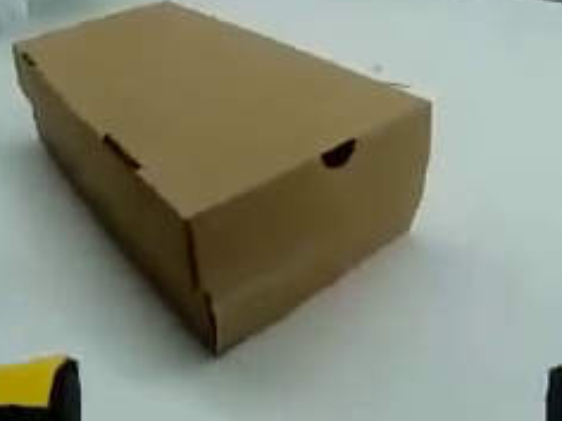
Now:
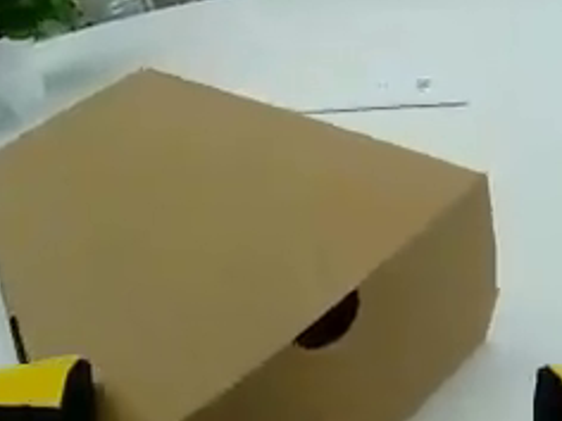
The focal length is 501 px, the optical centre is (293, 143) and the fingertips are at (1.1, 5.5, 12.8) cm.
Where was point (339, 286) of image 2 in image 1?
[341, 138]
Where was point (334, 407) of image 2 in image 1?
[317, 230]
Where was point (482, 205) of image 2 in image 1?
[425, 125]
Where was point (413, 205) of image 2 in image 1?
[379, 107]
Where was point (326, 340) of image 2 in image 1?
[335, 164]
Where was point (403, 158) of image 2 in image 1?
[376, 87]
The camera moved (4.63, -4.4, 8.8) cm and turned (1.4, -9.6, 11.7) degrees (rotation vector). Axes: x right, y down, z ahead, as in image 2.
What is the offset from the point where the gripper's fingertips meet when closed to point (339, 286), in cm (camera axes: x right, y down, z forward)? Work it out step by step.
Match in image 1: (341, 138)
Lens distortion: small
Corrected for the turn = (341, 138) rotated by (-1.4, 9.6, -11.7) degrees = (426, 132)
Parallax in y = 132 - 286 = -154 px
Pixels from centre = 132 - 143 = -11 px
Depth = (focal length × move down - pixels from centre × move ahead) / parallax = (501 × (-4.4) - (-11) × 8.8) / (-154) = (-2204.4 - (-96.8)) / (-154) = -2107.6 / (-154) = 13.7 cm
Right of the camera = (x - centre x) × depth / focal length = (339 - 293) × 13.7 / 501 = 1.3 cm
Down from the camera = (y - centre y) × depth / focal length = (286 - 143) × 13.7 / 501 = 3.9 cm
Offset = (right, down, depth) - fingertips = (1.3, 3.9, 13.7) - (1.1, 5.5, 12.8) = (0.2, -1.6, 0.9) cm
Is that point where the fingertips would close? maybe
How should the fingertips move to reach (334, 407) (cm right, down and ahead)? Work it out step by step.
Match in image 1: (317, 230)
Lens distortion: too large to triangulate
Estimated depth ≈ 13.9 cm
Right of the camera ≈ 1.3 cm
Down from the camera ≈ 8.2 cm
Offset = (right, down, depth) - fingertips = (1.3, 8.2, 13.9) - (1.1, 5.5, 12.8) = (0.2, 2.7, 1.1) cm
Is that point where the fingertips would close? no
